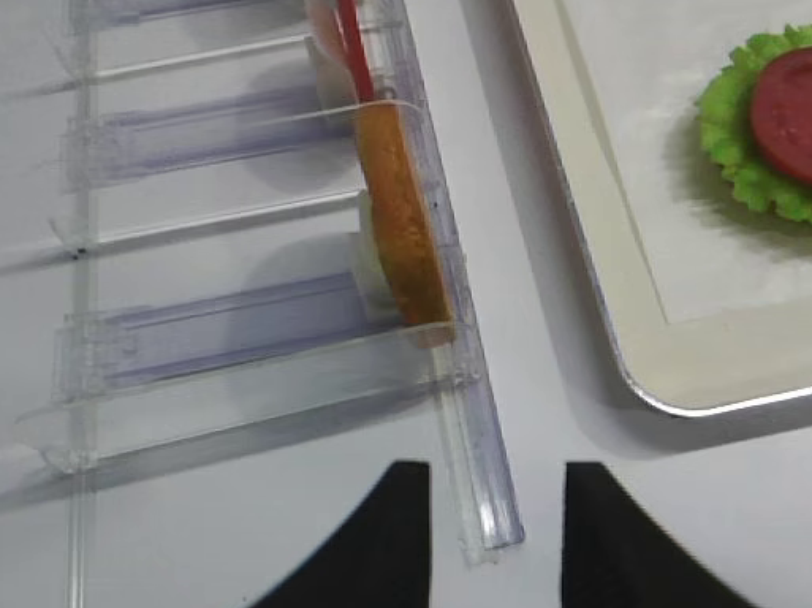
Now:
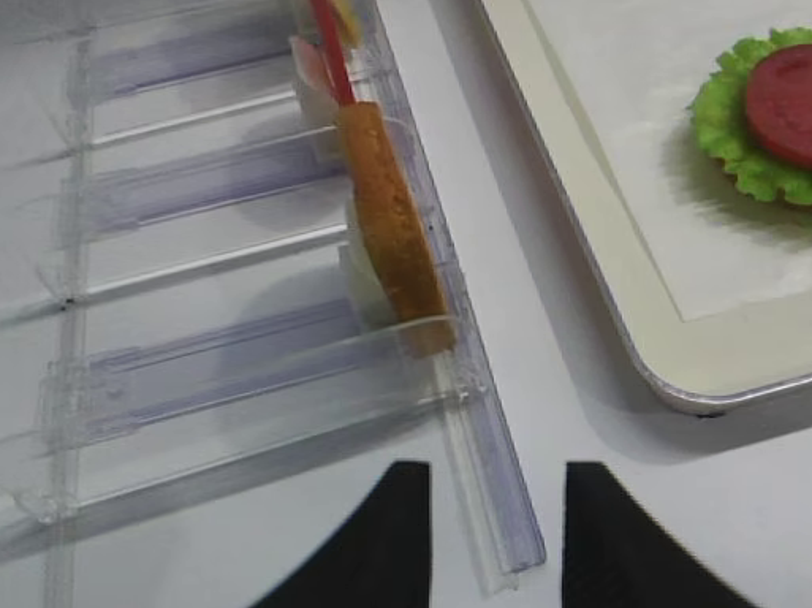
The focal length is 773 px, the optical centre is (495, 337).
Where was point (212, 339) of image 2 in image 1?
[222, 302]
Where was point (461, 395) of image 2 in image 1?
[456, 379]
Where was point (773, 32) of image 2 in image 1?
[788, 28]
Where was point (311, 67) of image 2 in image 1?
[324, 31]
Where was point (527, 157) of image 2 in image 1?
[534, 135]
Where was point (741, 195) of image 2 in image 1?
[736, 201]
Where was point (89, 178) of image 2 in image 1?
[95, 117]
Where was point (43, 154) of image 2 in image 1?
[47, 85]
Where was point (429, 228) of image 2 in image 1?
[434, 205]
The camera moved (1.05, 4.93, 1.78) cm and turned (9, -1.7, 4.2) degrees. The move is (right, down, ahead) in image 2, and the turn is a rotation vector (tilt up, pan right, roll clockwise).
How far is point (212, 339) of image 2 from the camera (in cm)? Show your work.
Match in image 1: (222, 302)
Lens distortion: small
Corrected for the turn = (222, 302) rotated by (-9, 1.7, -4.2) degrees = (248, 443)
Disparity in y = 443 − 339 = 104 px
Pixels from centre = 443 − 337 = 106 px
Depth = (focal length × move down − pixels from centre × move ahead) / disparity = (773 × 4.93 − 106 × 1.78) / 104 = (3810.89 − 188.68) / 104 = 3622.21 / 104 = 34.8 cm
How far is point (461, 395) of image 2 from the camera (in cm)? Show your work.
Match in image 1: (456, 379)
Lens distortion: small
Corrected for the turn = (456, 379) rotated by (-9, 1.7, -4.2) degrees = (486, 505)
Disparity in y = 505 − 395 = 110 px
Pixels from centre = 505 − 337 = 168 px
Depth = (focal length × move down − pixels from centre × move ahead) / disparity = (773 × 4.93 − 168 × 1.78) / 110 = (3810.89 − 299.04) / 110 = 3511.85 / 110 = 31.9 cm
